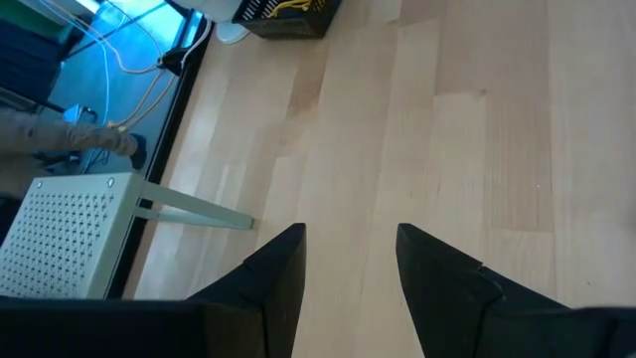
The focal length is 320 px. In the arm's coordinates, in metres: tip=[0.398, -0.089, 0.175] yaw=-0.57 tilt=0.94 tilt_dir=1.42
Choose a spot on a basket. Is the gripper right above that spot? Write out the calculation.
Basket: at (308, 26)
Spot straight below the gripper: (448, 299)
Offset right in the image ≈ -0.106 m
Offset up in the image ≈ 0.335 m
Image right, in the arm's axes = (cos(yaw), sin(yaw)) = (cos(-0.57), sin(-0.57)) = (0.842, -0.540)
Image up, in the arm's axes = (-sin(yaw), cos(yaw)) = (0.540, 0.842)
Move = offset right · image right + offset up · image up = -0.106 · (0.842, -0.540) + 0.335 · (0.540, 0.842) = (0.092, 0.339) m
Goal = tip + move = (0.398, -0.089) + (0.092, 0.339) = (0.490, 0.250) m
Distance to move = √(0.092² + 0.339²) = 0.351 m
Lined up (within 0.02 m)? 0.351 ≥ 0.02, so no
